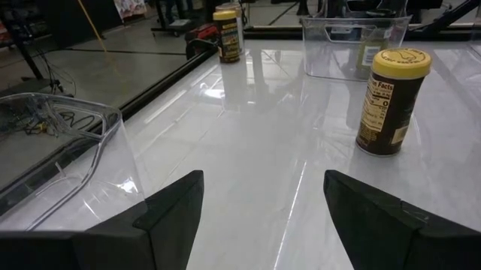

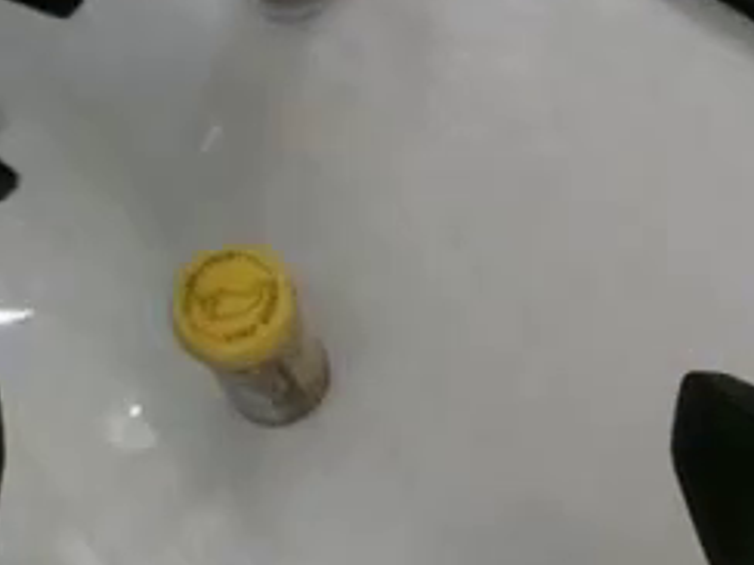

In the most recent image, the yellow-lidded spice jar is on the left.
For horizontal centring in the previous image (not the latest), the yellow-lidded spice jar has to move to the left.
